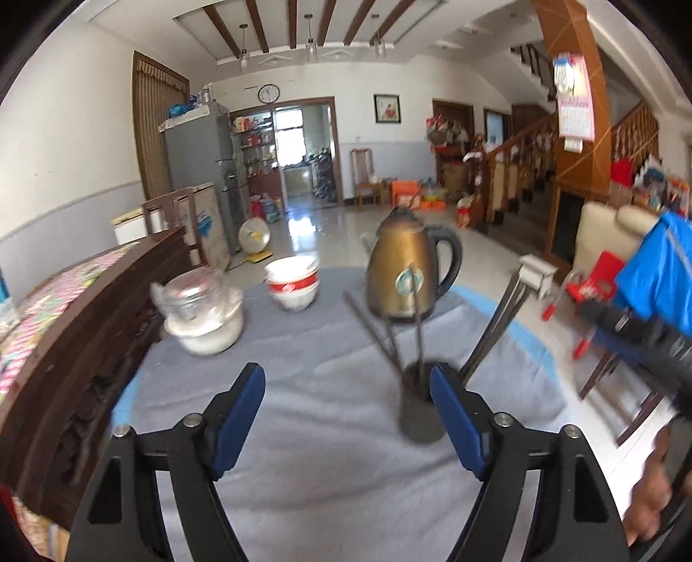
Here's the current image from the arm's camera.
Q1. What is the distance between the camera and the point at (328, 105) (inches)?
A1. around 141.1in

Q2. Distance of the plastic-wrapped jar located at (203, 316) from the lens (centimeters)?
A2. around 45.3cm

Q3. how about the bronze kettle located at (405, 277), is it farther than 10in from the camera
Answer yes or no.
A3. yes

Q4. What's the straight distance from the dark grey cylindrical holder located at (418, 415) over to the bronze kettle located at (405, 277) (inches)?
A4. around 11.1in

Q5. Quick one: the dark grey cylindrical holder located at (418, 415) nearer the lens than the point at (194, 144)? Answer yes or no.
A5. yes

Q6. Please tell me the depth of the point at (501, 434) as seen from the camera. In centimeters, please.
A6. around 6.6cm

